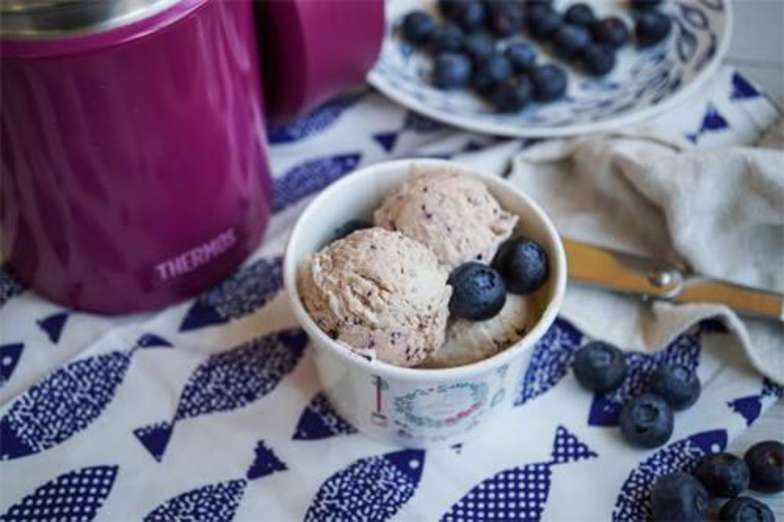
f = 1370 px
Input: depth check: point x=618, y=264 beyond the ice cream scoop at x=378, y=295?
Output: yes
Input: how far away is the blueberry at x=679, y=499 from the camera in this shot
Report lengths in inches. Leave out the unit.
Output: 17
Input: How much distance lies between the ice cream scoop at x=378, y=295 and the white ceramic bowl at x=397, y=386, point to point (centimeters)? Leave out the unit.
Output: 3
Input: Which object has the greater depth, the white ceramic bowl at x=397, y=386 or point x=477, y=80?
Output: point x=477, y=80
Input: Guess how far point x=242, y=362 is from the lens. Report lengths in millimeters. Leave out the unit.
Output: 498
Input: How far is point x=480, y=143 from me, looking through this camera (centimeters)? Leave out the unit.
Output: 57
